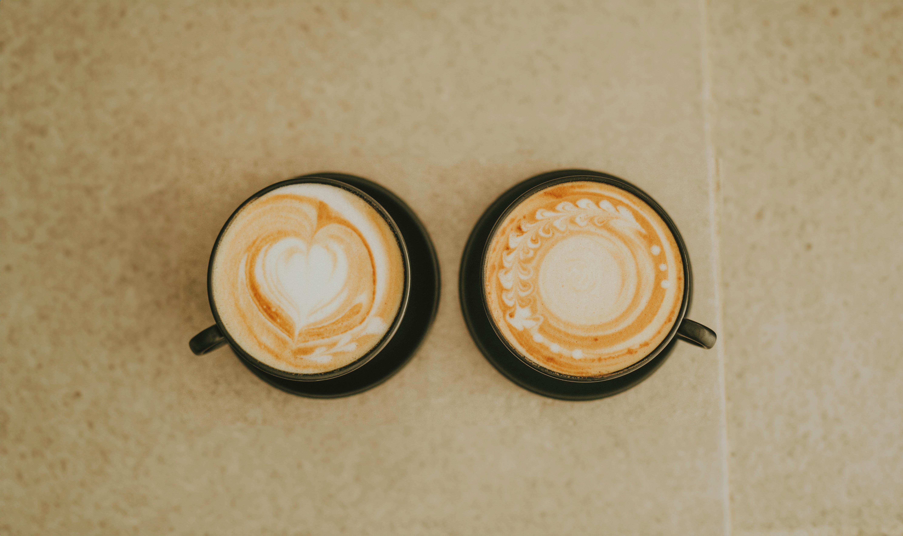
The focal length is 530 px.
[request] How far away from the viewer does the spot at x=57, y=43 sit?
[reply] 31.7 cm.
[request] Estimate how far from the lens the cappuccino with heart latte art @ x=308, y=278 is.
[reply] 24.2 cm.
[request] please estimate depth for the spot at x=711, y=133
[reply] 31.1 cm.
[request] What's the depth of the spot at x=160, y=392 in this frame?
[reply] 30.6 cm.
[request] Estimate the real-world distance between the cappuccino with heart latte art @ x=308, y=278 and the spot at x=160, y=392.
[reply] 13.9 cm.
[request] How far are the spot at x=681, y=1 and the spot at x=57, y=43 from each other?
[reply] 37.5 cm.
[request] what is distance of the spot at x=681, y=1 to the camera
[reply] 31.4 cm.
